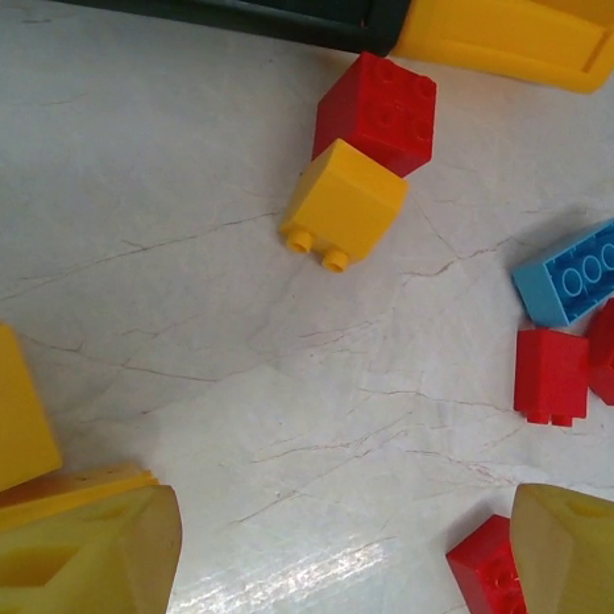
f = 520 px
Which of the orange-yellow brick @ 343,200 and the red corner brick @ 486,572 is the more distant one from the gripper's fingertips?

The red corner brick

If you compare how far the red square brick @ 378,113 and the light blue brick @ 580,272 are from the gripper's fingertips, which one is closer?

The red square brick

